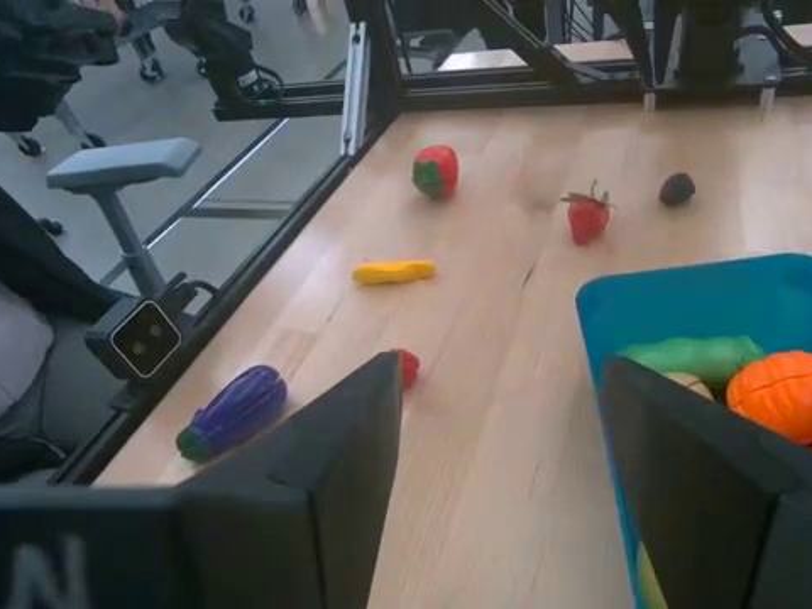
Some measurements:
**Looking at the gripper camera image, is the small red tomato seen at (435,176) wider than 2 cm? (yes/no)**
yes

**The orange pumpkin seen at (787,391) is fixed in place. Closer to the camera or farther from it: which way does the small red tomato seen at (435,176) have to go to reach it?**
closer

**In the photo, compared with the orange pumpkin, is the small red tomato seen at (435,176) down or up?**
up

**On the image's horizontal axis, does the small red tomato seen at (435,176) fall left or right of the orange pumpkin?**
left

